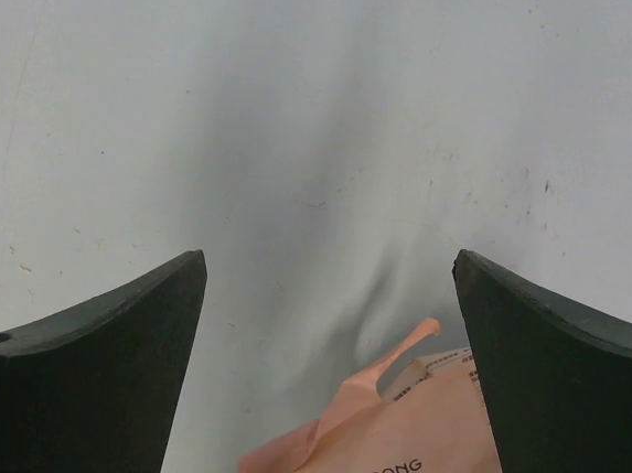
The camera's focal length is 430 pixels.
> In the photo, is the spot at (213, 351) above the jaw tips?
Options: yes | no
no
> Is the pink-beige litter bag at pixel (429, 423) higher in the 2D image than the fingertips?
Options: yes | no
no
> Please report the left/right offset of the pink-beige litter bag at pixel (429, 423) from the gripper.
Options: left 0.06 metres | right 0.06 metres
right 0.06 metres
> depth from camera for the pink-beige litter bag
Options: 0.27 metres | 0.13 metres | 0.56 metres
0.27 metres
